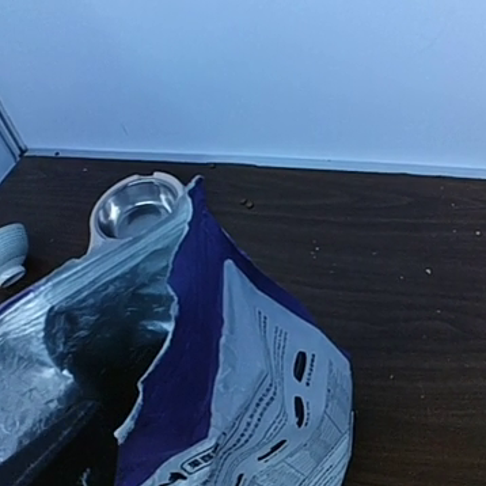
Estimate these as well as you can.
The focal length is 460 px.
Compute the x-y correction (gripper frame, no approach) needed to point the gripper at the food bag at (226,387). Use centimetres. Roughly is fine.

Left 3 centimeters / down 6 centimeters

